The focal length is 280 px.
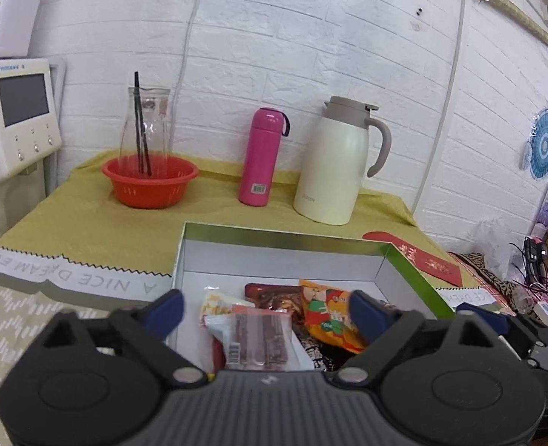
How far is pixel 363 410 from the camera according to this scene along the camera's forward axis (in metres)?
0.05

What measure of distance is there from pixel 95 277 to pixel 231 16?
1.777 ft

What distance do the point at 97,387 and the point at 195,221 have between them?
0.43 m

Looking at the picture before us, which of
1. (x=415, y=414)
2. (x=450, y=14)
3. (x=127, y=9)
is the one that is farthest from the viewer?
(x=450, y=14)

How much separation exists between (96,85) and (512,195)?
4.505 ft

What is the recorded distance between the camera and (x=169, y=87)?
51.3 cm

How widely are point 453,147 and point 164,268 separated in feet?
2.60

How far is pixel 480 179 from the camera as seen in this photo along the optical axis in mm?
740

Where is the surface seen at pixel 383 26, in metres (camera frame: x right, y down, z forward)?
(0.261, -0.466, 0.510)

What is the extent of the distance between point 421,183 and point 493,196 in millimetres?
378

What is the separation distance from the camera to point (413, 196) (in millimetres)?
728

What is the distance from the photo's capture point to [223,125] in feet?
1.88

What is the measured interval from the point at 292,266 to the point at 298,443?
31.2 centimetres

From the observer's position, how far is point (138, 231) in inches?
15.24

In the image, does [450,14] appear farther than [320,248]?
Yes

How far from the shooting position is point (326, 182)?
547 millimetres

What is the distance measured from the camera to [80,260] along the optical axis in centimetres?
29.0

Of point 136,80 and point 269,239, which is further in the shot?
point 136,80

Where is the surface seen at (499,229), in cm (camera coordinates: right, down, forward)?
(82.9, 2.2, 78.6)

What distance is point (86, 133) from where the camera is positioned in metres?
0.51

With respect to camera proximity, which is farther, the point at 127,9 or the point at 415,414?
the point at 127,9

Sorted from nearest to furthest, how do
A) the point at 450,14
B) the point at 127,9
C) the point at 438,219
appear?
the point at 127,9 → the point at 450,14 → the point at 438,219

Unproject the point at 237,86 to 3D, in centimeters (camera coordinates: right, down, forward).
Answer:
(-7.6, -28.7, 53.9)
